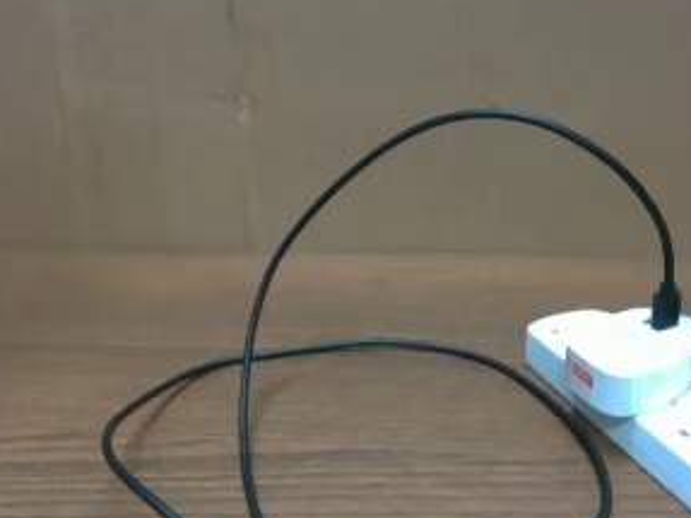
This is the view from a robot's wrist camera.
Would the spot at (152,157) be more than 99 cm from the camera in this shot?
No
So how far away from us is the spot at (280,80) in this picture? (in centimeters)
60 cm
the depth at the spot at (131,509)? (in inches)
15 in
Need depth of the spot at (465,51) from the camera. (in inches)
23 in
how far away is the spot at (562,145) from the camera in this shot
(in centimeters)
59 cm
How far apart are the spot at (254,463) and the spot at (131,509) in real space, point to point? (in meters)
0.06 m
